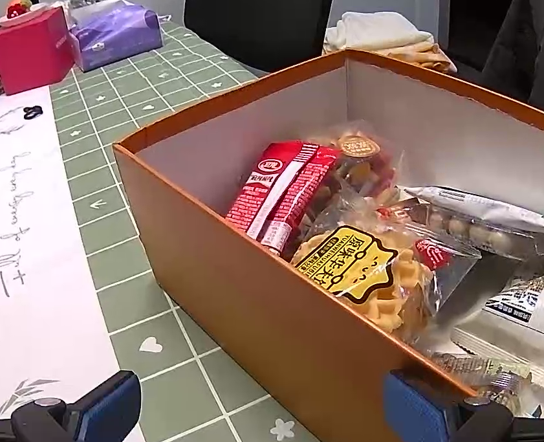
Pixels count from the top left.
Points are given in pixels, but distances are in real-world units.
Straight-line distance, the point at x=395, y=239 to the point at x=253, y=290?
~112 millimetres
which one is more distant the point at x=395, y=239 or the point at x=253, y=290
The point at x=395, y=239 is more distant.
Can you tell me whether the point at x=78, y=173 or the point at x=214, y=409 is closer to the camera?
The point at x=214, y=409, it seems.
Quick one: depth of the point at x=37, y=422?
Somewhere near 83 millimetres.
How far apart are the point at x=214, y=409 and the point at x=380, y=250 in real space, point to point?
About 131 millimetres apart.
